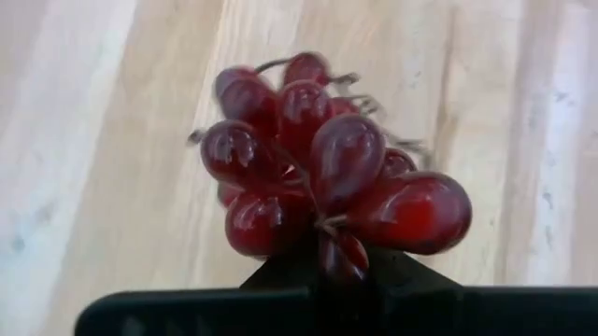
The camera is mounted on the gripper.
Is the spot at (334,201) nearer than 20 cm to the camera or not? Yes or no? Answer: Yes
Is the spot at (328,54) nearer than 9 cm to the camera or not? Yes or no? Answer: No
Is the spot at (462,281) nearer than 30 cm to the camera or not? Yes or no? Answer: Yes
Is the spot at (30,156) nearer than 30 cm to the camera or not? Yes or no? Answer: Yes
